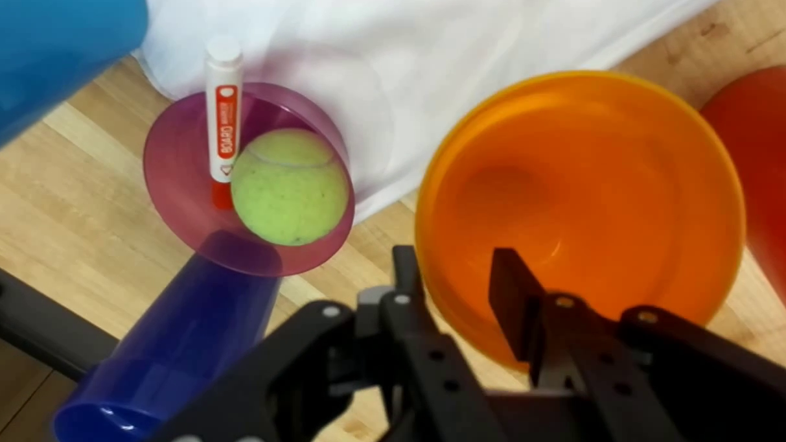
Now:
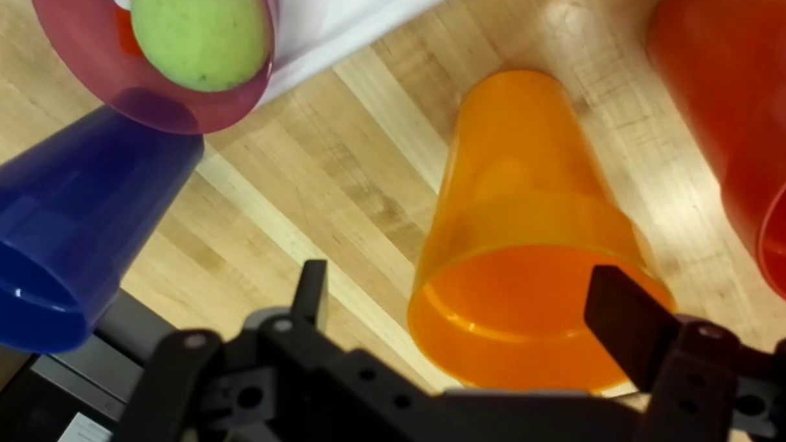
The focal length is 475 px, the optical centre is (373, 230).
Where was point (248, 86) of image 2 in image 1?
[330, 232]
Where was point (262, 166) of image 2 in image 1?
[337, 283]
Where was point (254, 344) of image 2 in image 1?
on the gripper
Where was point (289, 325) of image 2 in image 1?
on the gripper
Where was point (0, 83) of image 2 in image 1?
[105, 235]
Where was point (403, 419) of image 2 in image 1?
on the gripper
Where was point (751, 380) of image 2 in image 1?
on the gripper
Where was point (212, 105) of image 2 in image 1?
[301, 252]
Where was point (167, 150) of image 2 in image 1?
[257, 285]
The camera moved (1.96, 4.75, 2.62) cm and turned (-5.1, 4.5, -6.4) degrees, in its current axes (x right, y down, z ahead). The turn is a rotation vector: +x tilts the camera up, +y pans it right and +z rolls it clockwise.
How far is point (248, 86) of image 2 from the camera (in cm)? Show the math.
Match in image 1: (330, 232)
Lens distortion: small
Corrected for the turn = (330, 232) rotated by (5.1, -4.5, 6.4) degrees = (294, 183)
Shift in y = 183 - 86 = 97 px
Pixels from centre = 183 - 230 = -47 px
Depth = (focal length * move down - pixels from centre * move ahead) / shift = (475 * 4.75 - (-47) * 2.62) / 97 = (2256.25 - (-123.14)) / 97 = 2379.39 / 97 = 24.5 cm
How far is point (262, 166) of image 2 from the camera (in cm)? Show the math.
Match in image 1: (337, 283)
Lens distortion: small
Corrected for the turn = (337, 283) rotated by (5.1, -4.5, 6.4) degrees = (296, 234)
Shift in y = 234 - 166 = 68 px
Pixels from centre = 234 - 230 = 4 px
Depth = (focal length * move down - pixels from centre * move ahead) / shift = (475 * 4.75 - 4 * 2.62) / 68 = (2256.25 - 10.48) / 68 = 2245.77 / 68 = 33.0 cm
